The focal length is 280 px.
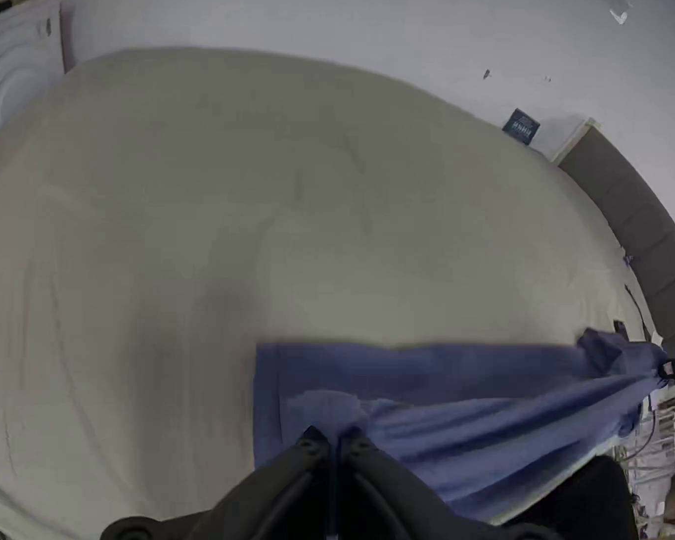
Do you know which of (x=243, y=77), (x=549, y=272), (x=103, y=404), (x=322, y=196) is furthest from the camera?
(x=243, y=77)

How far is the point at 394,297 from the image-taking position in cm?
27.0

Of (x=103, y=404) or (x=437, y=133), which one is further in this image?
(x=437, y=133)

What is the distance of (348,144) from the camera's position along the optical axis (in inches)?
16.31

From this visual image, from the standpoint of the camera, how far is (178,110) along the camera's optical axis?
0.368 metres

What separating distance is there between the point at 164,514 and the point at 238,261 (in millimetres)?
210

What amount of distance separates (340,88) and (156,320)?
641mm

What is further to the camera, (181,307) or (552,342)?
(552,342)

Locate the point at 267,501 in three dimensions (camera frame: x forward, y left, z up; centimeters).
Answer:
(5.4, 1.9, -5.9)

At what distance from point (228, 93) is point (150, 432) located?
21.12 inches

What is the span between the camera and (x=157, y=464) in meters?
0.130

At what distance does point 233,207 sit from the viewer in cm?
27.4

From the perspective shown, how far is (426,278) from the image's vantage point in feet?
0.982

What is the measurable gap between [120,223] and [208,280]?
0.123 meters

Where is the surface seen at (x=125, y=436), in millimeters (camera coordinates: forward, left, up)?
(132, 148, -108)

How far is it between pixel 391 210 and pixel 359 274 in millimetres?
119

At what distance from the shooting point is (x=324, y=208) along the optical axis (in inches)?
12.22

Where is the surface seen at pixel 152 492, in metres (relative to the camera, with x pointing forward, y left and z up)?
(0.117, 0.125, -0.141)

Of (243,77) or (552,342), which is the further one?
(243,77)

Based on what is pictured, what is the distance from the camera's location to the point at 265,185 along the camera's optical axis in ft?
1.007

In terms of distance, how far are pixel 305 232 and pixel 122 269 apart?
0.179 m

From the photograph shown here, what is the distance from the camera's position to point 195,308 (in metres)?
0.203

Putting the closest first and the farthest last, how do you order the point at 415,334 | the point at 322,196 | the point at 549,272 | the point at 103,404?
1. the point at 103,404
2. the point at 415,334
3. the point at 322,196
4. the point at 549,272
